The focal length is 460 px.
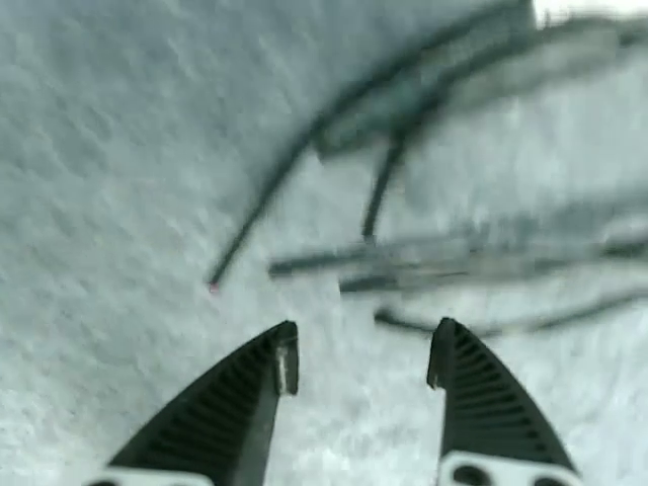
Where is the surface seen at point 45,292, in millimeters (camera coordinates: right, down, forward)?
(-99, 16, 155)

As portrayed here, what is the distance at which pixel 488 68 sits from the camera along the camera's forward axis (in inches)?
5.41

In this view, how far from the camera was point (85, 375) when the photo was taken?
16.5 centimetres

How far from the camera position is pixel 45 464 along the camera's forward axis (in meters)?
0.177

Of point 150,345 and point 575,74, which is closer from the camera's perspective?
point 575,74

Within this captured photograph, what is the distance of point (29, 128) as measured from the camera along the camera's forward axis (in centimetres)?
13.8

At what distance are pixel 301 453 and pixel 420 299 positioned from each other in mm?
79

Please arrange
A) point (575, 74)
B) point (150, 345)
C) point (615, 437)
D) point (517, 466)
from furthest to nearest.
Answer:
point (615, 437)
point (150, 345)
point (575, 74)
point (517, 466)

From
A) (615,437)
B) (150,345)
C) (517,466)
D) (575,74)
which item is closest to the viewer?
(517,466)

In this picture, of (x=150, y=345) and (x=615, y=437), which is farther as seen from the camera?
(x=615, y=437)

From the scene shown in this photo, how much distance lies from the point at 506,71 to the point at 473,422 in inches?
4.06

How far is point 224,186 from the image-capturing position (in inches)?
5.74

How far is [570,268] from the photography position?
0.160 metres

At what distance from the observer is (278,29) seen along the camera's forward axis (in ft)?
0.433

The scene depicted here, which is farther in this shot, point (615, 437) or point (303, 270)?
point (615, 437)

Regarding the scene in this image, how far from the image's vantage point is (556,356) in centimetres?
17.1

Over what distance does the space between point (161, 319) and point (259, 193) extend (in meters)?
0.057

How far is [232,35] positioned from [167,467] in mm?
112

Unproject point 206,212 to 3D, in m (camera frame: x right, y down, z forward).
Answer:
(-0.043, -0.010, 0.148)

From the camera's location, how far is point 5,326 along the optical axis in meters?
0.158

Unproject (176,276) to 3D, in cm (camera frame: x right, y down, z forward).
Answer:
(-5.4, 1.1, 15.5)

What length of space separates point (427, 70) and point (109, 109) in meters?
0.096

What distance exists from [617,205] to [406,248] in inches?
2.82
